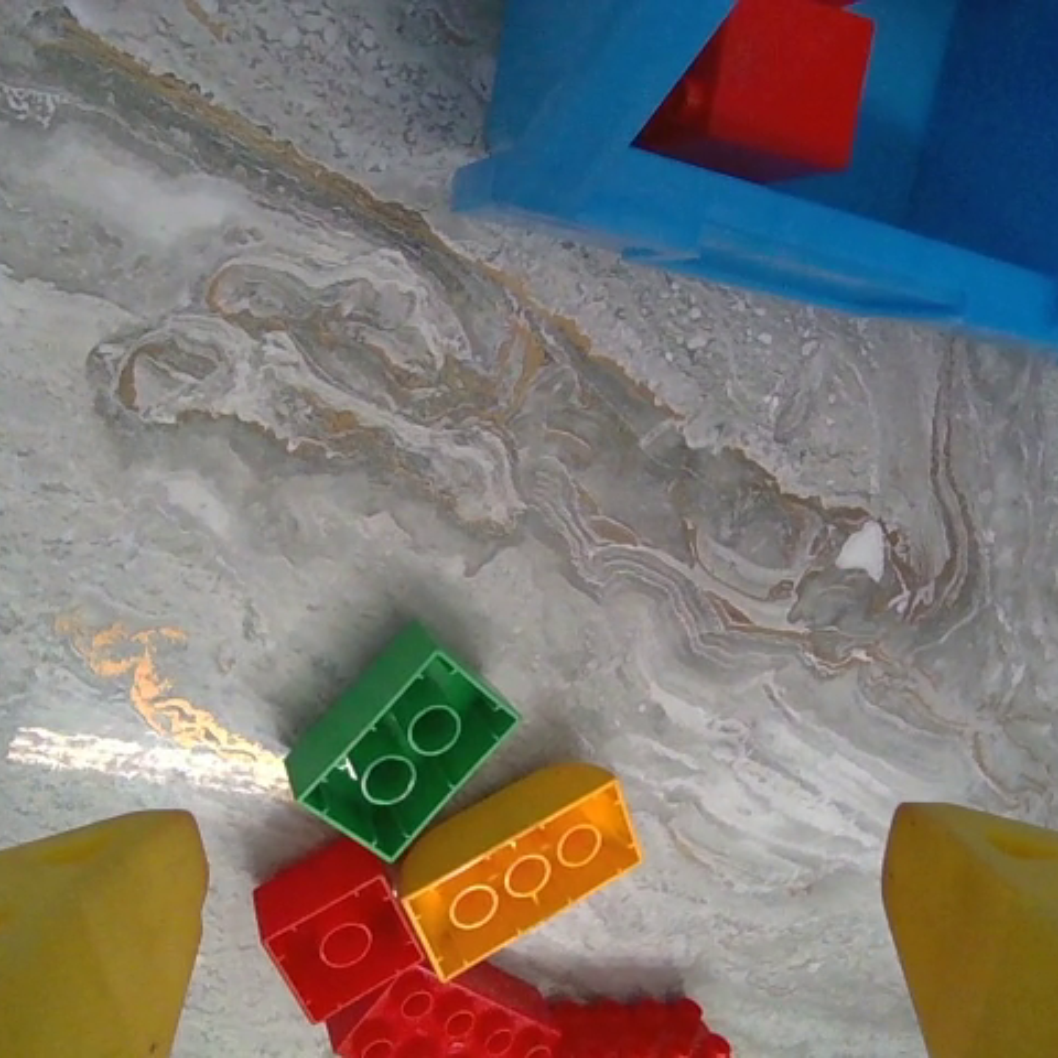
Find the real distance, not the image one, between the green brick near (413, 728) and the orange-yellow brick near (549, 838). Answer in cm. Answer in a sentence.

The real-world distance between the green brick near (413, 728) and the orange-yellow brick near (549, 838) is approximately 5.3 cm.

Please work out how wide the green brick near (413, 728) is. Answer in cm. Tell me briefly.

The green brick near (413, 728) is approximately 4.8 cm in width.

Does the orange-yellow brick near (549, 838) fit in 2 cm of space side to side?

No

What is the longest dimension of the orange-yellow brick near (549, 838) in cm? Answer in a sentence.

The physical length of the orange-yellow brick near (549, 838) comes to roughly 6.3 cm.

